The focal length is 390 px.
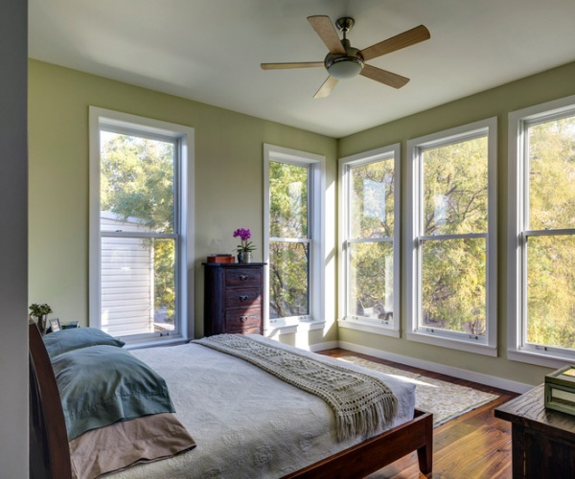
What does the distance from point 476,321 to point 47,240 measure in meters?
3.96

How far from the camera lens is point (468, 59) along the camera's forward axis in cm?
317

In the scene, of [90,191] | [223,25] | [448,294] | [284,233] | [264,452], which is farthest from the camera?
[284,233]

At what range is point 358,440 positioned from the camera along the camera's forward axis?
6.06 ft

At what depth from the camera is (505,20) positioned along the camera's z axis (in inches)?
103

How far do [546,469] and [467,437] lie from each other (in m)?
1.63

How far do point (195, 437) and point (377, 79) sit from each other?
260 centimetres

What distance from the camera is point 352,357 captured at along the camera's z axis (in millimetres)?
4750

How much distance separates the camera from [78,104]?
3.35 meters

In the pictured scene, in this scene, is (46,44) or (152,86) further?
(152,86)

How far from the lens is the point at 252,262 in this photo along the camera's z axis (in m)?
4.33

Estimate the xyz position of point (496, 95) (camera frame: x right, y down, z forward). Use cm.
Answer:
(199, -137, 374)

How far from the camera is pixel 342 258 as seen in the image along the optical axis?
17.3 feet

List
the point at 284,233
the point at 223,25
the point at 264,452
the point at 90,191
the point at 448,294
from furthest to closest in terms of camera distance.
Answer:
the point at 284,233
the point at 448,294
the point at 90,191
the point at 223,25
the point at 264,452

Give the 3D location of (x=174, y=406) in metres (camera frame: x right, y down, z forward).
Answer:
(-0.50, 0.74, 1.74)

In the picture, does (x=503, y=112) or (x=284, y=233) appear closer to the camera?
(x=503, y=112)

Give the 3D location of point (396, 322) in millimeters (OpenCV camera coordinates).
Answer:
(1266, 965, 4586)

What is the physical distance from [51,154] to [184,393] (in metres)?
2.41

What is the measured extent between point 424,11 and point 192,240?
276 cm

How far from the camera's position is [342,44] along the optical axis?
2.56 m

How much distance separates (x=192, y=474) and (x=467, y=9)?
116 inches

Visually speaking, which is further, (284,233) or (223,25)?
(284,233)

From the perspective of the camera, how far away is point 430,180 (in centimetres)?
436
